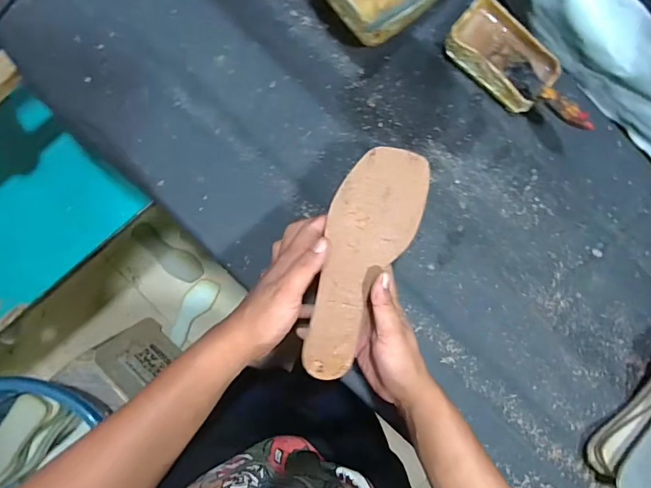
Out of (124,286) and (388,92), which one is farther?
(124,286)

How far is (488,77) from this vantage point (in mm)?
532

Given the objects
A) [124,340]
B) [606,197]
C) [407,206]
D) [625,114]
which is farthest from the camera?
[124,340]

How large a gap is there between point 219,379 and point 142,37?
42.2 centimetres

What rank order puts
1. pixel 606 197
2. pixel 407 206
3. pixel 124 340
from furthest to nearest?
pixel 124 340, pixel 606 197, pixel 407 206

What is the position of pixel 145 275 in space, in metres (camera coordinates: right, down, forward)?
(-0.555, 0.107, 1.441)

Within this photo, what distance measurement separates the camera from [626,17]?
0.669 meters

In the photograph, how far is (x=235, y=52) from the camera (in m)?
0.571

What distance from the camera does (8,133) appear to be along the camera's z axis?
0.829m

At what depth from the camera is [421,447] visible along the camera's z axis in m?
0.423

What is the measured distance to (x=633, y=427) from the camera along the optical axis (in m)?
0.507

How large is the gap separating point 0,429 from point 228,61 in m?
0.834

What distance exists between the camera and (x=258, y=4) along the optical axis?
605 millimetres

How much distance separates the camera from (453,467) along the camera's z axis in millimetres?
401

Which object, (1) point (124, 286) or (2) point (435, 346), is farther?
(1) point (124, 286)

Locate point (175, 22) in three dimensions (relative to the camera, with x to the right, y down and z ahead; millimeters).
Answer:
(-174, -257, 578)

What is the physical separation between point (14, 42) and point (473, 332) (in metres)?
0.640

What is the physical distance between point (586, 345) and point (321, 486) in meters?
0.406

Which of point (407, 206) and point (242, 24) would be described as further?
point (242, 24)

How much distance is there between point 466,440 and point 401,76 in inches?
17.38

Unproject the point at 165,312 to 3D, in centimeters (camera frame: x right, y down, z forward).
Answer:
(-50.1, 22.5, 144.9)

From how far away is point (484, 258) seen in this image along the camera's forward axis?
562 millimetres

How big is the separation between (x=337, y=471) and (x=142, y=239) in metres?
1.183
